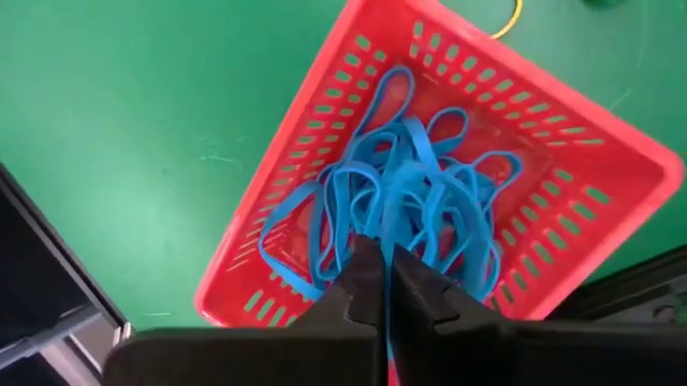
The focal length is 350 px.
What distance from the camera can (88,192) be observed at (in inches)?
8.95

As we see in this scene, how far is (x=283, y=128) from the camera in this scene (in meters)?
0.123

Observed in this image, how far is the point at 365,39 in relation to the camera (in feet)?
0.401

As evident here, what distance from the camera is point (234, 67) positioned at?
0.179 metres

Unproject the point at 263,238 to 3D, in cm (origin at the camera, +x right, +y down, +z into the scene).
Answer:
(-3.8, 2.0, 15.7)

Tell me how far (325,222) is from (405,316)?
0.102m

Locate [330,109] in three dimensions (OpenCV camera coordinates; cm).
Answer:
(-0.7, -3.3, 13.7)

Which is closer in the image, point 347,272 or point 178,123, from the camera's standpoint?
point 347,272

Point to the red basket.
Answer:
(601, 183)

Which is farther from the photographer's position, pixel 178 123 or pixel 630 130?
pixel 178 123

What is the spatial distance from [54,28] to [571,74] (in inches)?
10.67

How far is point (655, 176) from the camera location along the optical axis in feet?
0.332

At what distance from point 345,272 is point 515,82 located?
80mm

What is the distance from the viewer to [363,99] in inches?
6.17

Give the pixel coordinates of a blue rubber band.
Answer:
(388, 345)

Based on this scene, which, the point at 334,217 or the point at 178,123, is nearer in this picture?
the point at 334,217

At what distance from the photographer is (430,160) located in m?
0.142

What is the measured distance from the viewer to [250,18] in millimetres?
170

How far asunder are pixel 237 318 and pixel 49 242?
7.25 inches
